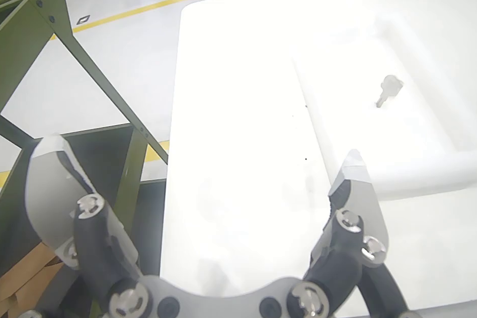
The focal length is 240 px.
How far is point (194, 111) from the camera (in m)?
0.39
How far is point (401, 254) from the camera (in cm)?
23.3
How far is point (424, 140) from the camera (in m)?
0.27
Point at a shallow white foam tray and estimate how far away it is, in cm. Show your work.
Location: (425, 142)
Edges: (315, 133), (455, 90)
Span in pixels = sqrt((455 - 315)^2 + (133 - 90)^2) = 146 px
Real span: about 17.2 cm
Distance = focal length * real span / span in pixels = 240 * 17.2 / 146 = 28.3 cm
